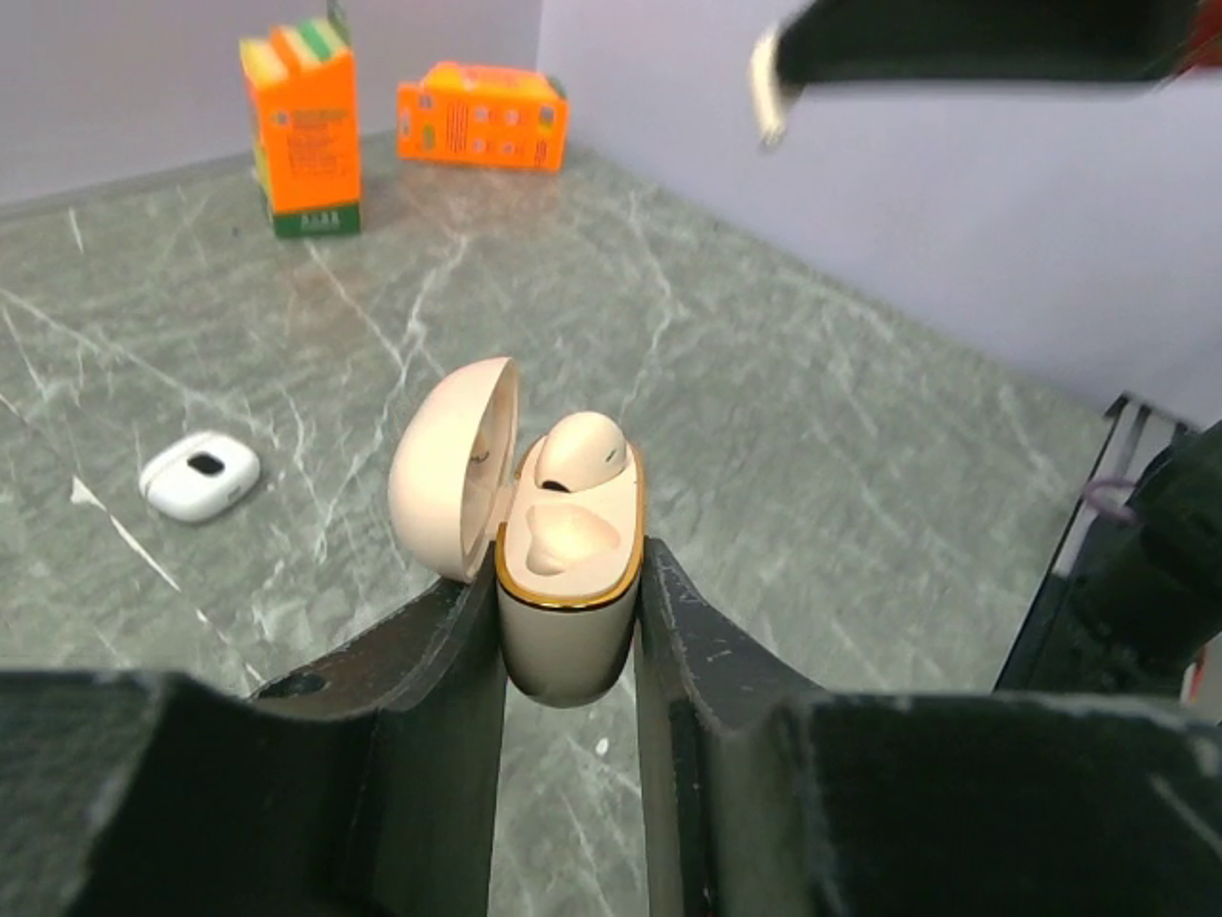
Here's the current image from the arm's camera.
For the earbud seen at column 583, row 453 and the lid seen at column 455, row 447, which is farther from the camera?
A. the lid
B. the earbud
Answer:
B. the earbud
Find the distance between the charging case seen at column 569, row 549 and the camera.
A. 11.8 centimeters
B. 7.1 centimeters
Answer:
A. 11.8 centimeters
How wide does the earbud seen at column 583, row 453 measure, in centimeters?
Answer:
1.5 centimeters
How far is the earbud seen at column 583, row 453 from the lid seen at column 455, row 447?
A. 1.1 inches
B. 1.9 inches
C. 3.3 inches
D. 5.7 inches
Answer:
A. 1.1 inches
